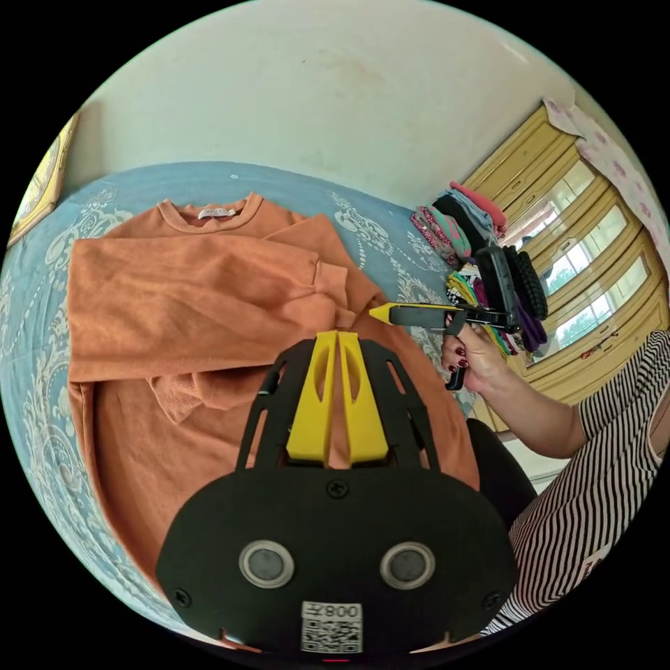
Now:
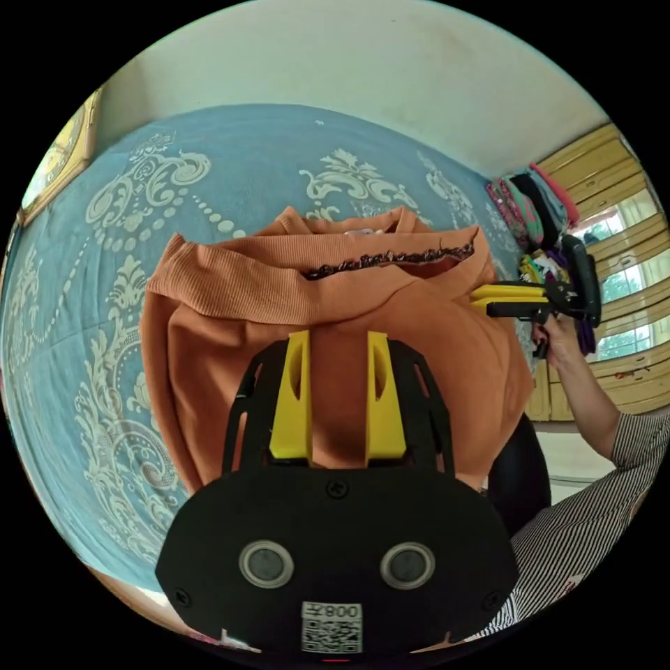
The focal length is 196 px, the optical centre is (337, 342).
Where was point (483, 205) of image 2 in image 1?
[404, 233]
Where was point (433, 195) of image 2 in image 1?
[342, 229]
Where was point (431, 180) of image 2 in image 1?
[340, 216]
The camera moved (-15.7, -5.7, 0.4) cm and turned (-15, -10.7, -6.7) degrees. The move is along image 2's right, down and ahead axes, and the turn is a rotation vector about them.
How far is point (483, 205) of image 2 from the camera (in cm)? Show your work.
Match in image 1: (404, 233)
Lens distortion: too large to triangulate
Depth ~ 74.2 cm
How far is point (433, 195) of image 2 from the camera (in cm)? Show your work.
Match in image 1: (342, 229)
Lens distortion: too large to triangulate
Depth ~ 51.2 cm
